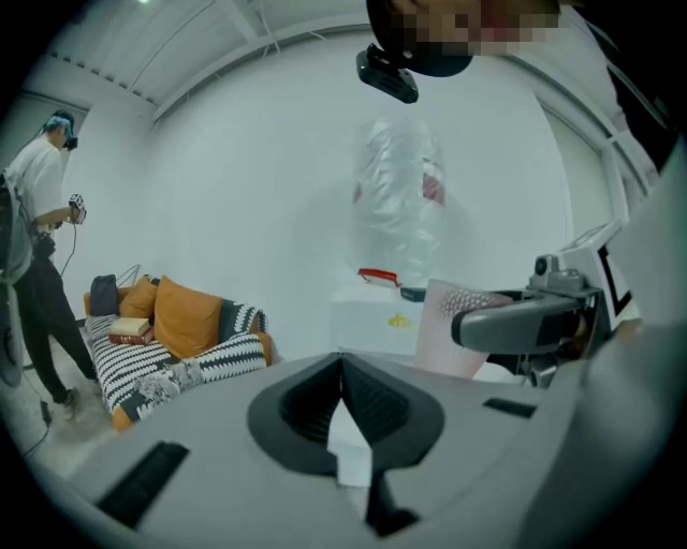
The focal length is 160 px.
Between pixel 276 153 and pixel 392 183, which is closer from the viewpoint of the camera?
pixel 392 183

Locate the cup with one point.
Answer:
(436, 334)

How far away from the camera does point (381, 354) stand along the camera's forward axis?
0.312 meters

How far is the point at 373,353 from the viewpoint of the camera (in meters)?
0.310

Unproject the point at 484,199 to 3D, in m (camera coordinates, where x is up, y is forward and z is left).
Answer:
(0.312, 0.511, -0.589)

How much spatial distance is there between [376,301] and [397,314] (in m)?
0.049

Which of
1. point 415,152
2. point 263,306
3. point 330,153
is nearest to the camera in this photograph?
point 415,152

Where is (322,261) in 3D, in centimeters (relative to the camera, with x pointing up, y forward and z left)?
(5.6, 66.4, 8.6)

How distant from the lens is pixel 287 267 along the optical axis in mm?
698

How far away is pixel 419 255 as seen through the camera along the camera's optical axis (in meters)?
0.326

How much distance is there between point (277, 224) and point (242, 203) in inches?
10.90

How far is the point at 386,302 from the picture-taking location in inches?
11.81

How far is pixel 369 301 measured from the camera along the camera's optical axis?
0.305 metres

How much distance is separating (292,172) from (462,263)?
835 mm

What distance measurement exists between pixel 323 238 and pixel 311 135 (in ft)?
1.761

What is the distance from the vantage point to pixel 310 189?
25.77 inches

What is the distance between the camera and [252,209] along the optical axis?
719 mm

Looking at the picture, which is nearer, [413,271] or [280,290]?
[413,271]

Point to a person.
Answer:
[37, 246]
